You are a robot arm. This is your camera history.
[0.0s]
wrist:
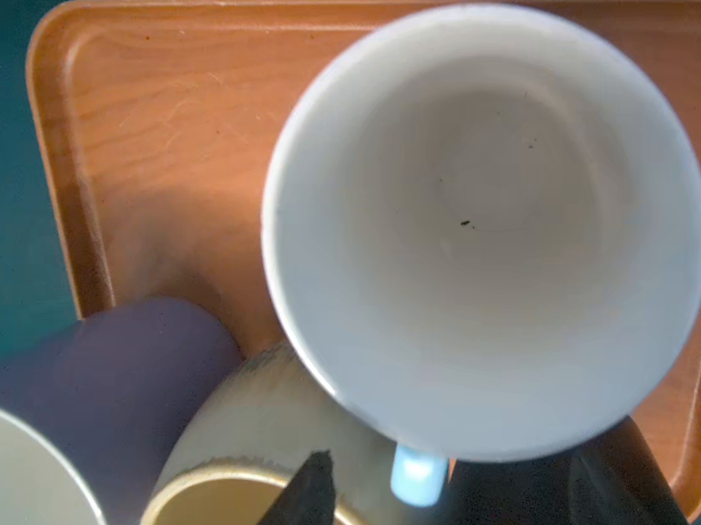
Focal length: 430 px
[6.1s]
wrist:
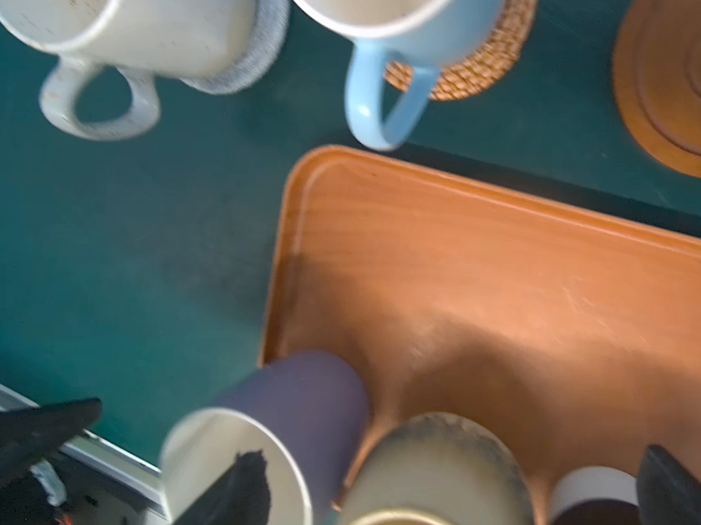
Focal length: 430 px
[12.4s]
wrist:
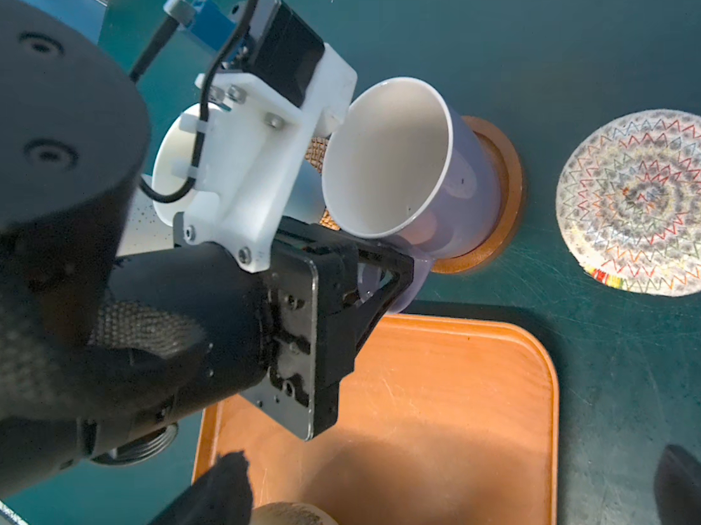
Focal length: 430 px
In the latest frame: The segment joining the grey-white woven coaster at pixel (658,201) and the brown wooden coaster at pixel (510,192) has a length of 3.5 inches.
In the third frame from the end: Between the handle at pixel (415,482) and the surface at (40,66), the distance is 8.9 inches.
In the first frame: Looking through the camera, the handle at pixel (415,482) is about 4.5 inches away.
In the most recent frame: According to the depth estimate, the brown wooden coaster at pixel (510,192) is 10.5 inches from the camera.
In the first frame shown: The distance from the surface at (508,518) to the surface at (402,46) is 4.3 inches.
